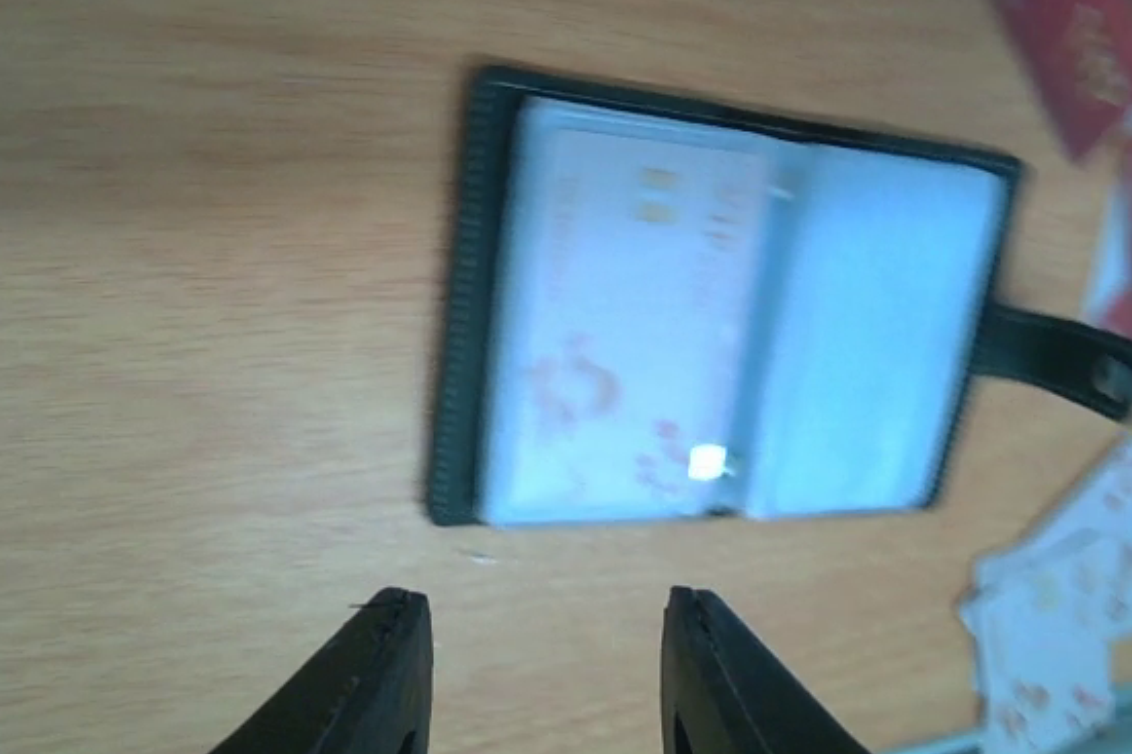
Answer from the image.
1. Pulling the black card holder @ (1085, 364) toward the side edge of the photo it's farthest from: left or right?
left
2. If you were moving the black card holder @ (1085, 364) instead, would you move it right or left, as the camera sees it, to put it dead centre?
left
